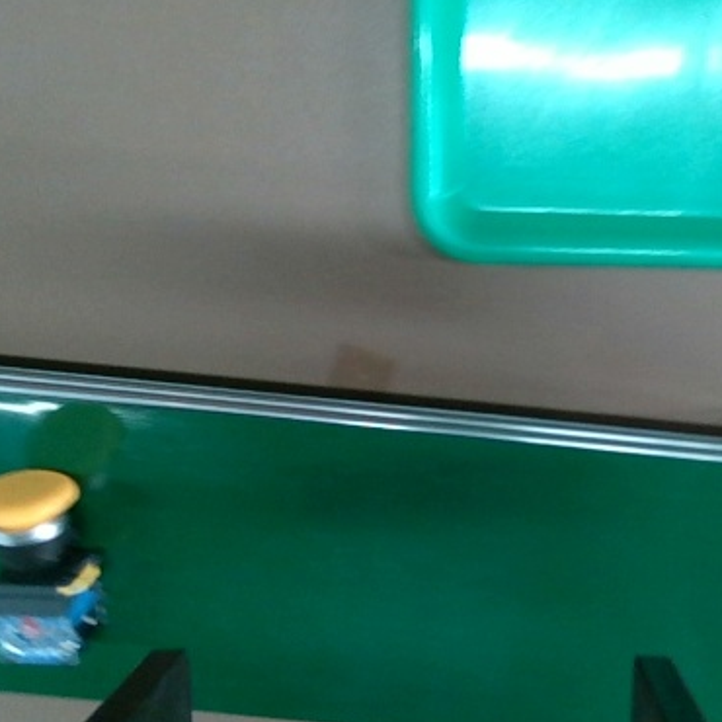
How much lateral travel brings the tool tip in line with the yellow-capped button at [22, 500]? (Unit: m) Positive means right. -0.168
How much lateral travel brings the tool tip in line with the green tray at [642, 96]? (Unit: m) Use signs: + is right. 0.089
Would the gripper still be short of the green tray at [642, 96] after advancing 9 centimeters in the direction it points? Yes.
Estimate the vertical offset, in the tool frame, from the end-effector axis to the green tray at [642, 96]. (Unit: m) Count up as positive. 0.172
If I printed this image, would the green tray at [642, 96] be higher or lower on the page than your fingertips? Higher.
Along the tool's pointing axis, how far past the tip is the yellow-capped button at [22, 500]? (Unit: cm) 14.2
